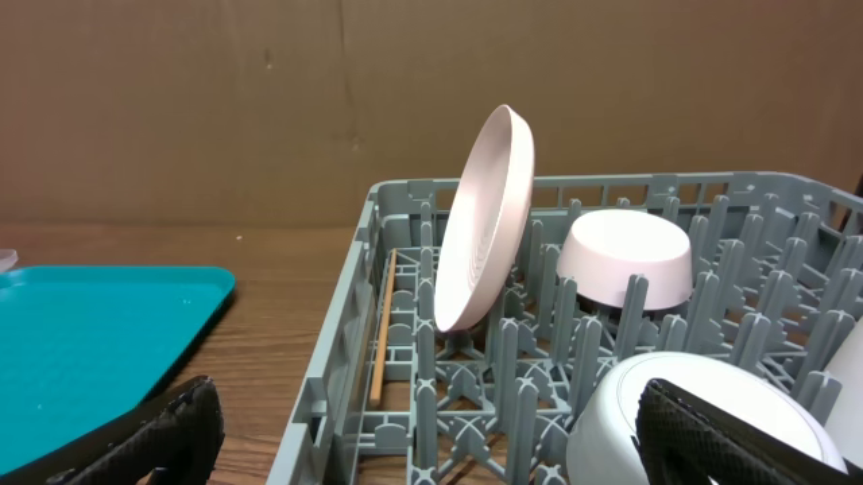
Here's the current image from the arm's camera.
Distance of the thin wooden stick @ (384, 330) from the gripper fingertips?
284mm
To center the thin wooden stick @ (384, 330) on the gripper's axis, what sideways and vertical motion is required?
38mm left, 154mm down
